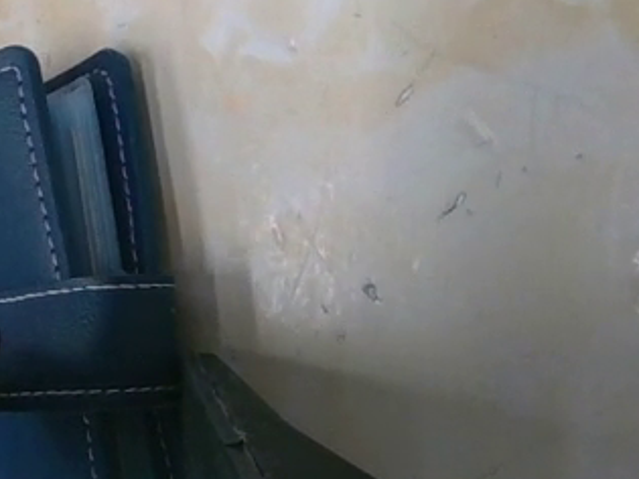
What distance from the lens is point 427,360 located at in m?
0.133

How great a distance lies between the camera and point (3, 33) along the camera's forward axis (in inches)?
6.94

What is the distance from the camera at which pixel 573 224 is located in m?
0.124

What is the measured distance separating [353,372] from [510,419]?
23mm

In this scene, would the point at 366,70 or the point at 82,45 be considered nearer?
the point at 366,70

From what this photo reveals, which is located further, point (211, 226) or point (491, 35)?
point (211, 226)

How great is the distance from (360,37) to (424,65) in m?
0.011

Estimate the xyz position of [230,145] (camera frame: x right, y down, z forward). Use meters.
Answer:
(-0.015, -0.016, 0.149)

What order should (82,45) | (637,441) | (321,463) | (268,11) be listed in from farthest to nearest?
(82,45)
(268,11)
(637,441)
(321,463)

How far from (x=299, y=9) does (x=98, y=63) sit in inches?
1.45

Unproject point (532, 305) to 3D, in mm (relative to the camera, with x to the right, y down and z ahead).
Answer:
(27, 9, 126)

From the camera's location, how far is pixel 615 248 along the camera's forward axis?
0.399ft

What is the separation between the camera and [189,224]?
0.503 ft

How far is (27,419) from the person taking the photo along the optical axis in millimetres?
145

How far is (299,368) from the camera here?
14.4 cm

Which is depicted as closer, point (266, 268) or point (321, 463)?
point (321, 463)

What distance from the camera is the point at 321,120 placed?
14.1 cm

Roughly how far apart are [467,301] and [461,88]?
1.17 inches

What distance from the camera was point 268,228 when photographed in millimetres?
146

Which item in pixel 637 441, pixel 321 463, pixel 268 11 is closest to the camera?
pixel 321 463

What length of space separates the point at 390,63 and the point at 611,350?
1.94 inches

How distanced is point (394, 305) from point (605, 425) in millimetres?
31

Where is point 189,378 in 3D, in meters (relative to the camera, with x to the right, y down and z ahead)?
(-0.020, 0.022, 0.137)
